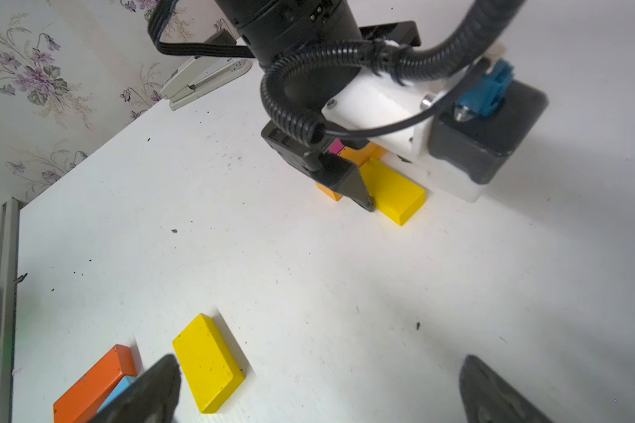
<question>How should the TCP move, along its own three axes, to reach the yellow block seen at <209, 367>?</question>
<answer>7.5 centimeters left, 9.5 centimeters down and 6.9 centimeters forward</answer>
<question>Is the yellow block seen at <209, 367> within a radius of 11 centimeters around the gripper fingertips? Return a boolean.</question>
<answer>false</answer>
